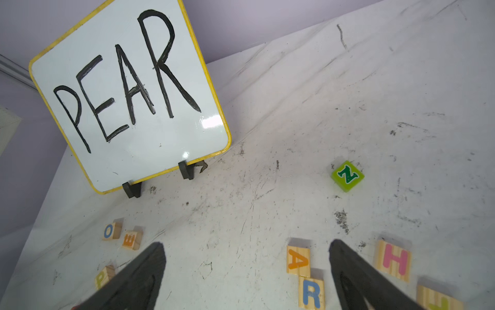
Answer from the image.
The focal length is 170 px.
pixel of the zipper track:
Not visible
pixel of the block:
[297, 261]
